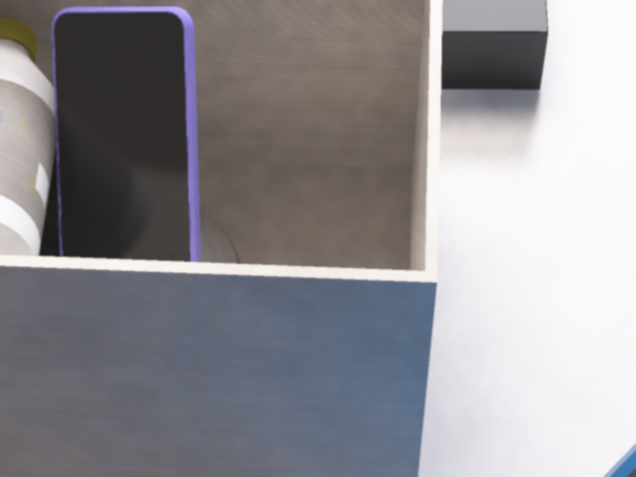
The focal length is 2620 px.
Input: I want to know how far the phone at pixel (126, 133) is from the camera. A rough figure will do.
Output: The camera's distance to the phone at pixel (126, 133) comes out to 1.2 meters.
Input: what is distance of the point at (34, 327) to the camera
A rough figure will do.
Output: Measured from the camera, the point at (34, 327) is 1.1 meters away.
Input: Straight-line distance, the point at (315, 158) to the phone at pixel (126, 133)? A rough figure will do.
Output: A string stretched from the point at (315, 158) to the phone at pixel (126, 133) would measure 0.2 meters.
